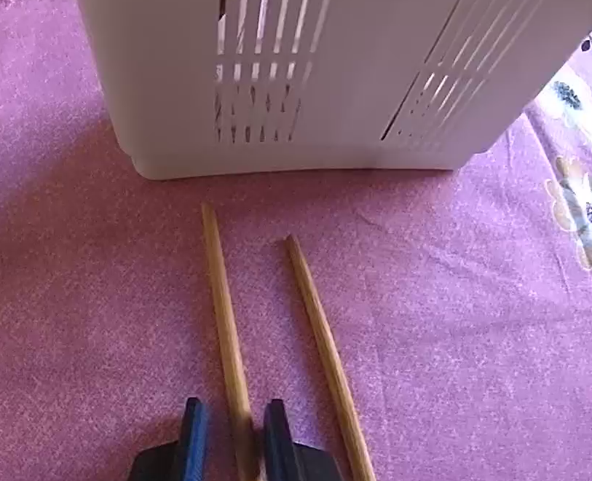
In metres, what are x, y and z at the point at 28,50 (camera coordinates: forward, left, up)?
(0.170, 0.120, 0.095)

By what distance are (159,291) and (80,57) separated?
11.7cm

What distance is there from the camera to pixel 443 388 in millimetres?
139

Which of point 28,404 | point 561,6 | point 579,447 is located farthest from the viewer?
point 579,447

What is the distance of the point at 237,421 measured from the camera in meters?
0.121

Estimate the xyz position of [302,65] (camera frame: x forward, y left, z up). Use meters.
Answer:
(0.108, -0.003, 0.045)

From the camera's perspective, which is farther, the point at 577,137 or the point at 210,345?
the point at 577,137

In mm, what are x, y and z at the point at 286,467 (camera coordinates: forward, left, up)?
(85, 1, -47)

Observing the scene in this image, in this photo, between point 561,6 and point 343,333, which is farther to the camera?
point 343,333

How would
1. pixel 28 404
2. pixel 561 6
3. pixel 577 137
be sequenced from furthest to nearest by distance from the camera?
1. pixel 577 137
2. pixel 28 404
3. pixel 561 6

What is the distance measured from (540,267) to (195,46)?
0.153 metres

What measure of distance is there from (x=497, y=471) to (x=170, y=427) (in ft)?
0.368

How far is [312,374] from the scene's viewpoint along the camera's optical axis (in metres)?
0.133

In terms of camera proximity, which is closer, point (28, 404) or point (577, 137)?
point (28, 404)

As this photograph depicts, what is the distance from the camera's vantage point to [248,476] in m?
0.115

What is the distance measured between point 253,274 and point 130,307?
40 millimetres

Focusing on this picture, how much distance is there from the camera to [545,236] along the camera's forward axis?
0.175m

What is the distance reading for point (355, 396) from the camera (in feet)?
0.434

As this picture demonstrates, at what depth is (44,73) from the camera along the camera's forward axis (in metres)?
0.166

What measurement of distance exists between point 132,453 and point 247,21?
11.9 cm

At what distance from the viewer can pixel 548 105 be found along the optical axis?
0.706 ft

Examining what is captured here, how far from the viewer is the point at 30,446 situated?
0.351ft
